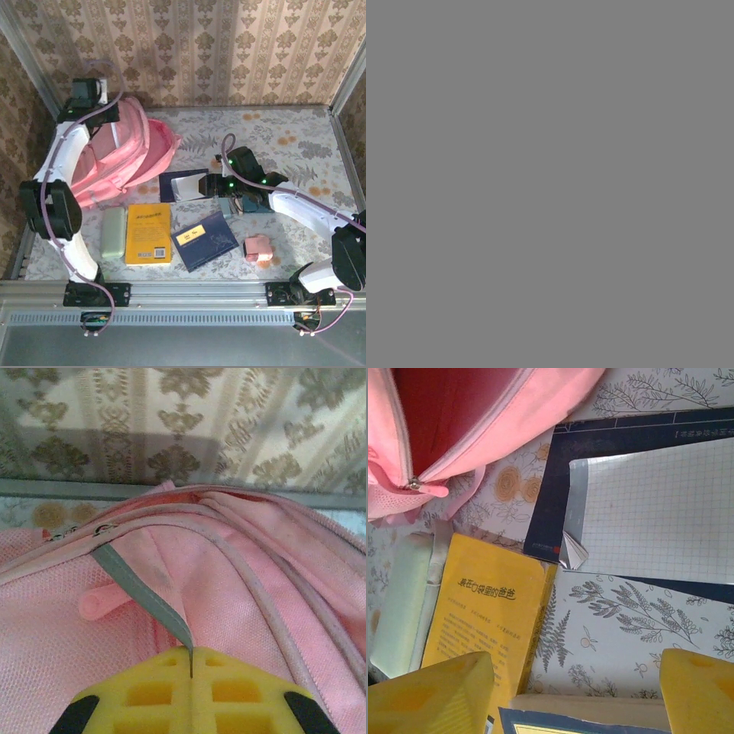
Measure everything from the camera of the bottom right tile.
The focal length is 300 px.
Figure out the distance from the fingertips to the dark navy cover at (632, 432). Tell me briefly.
Close to 20.0 cm.
